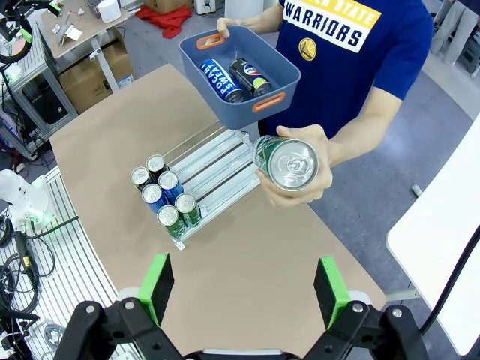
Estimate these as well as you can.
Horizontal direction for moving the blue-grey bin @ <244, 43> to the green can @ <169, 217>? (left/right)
left
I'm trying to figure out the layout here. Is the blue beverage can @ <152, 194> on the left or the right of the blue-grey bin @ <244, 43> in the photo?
left
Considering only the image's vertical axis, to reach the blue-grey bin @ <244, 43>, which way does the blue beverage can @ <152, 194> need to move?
up
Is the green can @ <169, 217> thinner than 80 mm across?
Yes.
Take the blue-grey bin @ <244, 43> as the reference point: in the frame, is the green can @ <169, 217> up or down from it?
down
